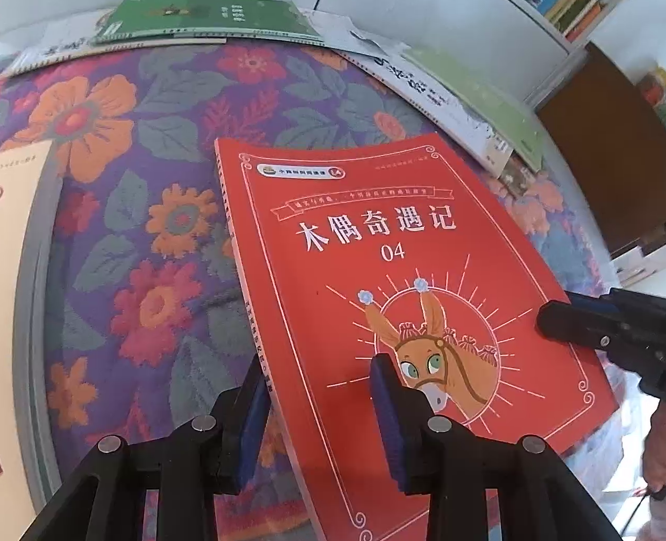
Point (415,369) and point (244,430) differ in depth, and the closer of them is point (244,430).
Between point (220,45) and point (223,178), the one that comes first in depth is point (223,178).
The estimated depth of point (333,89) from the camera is 25.4 cm.
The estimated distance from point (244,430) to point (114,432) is 8.1 cm.
